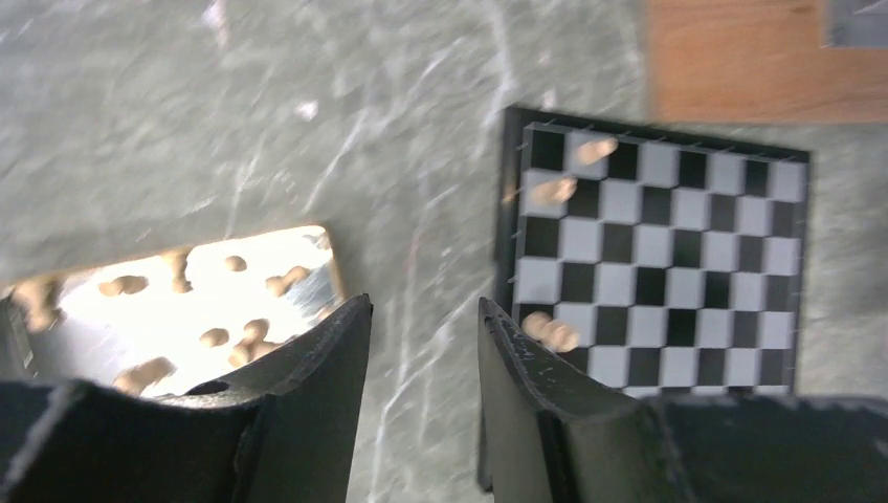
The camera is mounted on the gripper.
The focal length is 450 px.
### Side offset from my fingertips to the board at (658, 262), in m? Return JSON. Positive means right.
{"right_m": 0.173}

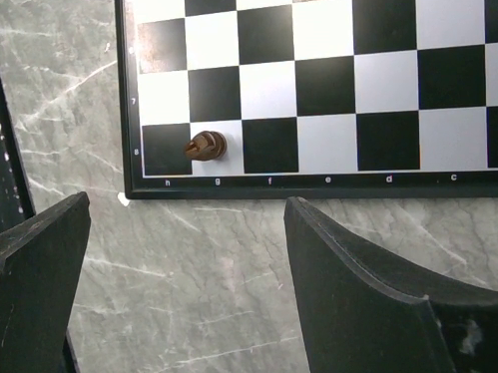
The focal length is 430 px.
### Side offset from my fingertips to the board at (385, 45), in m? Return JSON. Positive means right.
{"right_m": 0.103}

